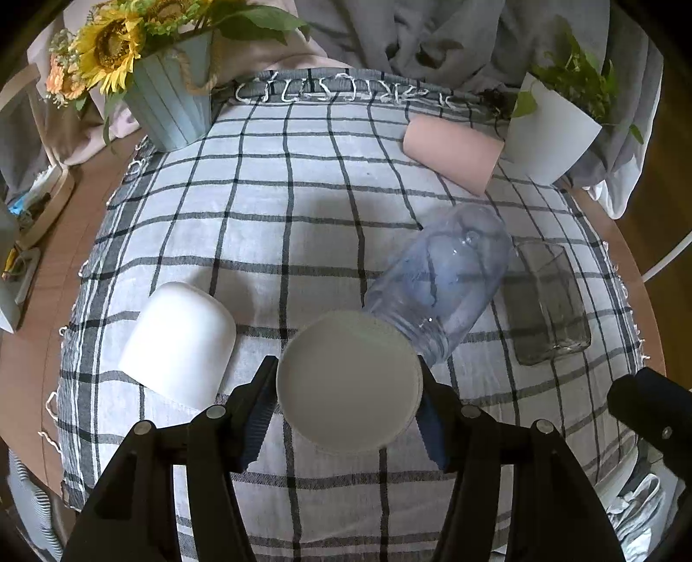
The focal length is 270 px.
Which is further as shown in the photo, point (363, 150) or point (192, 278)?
point (363, 150)

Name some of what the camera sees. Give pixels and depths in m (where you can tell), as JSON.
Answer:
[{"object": "clear bluish plastic cup", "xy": [441, 281]}, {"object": "paper cup", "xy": [349, 381], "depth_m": 0.084}, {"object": "sunflower pot", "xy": [169, 104], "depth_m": 0.213}, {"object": "white cup", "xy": [180, 342], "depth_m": 0.119}]

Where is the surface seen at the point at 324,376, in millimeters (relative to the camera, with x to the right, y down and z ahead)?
(-6, 27, 85)

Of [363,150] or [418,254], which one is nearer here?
[418,254]

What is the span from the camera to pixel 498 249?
0.512ft

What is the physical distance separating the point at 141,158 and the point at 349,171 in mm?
322

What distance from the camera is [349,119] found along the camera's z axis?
0.322 meters

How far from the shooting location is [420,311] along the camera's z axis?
135 millimetres

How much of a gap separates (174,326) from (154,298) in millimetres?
26

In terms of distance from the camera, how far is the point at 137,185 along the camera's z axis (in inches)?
9.78

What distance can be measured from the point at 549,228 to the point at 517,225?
2.59 inches

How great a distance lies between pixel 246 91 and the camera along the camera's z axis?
32.5 centimetres

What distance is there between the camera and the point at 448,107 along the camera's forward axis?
36.2cm

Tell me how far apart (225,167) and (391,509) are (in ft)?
1.180

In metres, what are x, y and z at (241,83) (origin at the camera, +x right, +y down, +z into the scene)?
(-0.168, -0.349, 0.314)

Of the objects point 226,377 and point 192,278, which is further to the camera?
point 192,278

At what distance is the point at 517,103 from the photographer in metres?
0.223

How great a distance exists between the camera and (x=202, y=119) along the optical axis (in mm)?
276
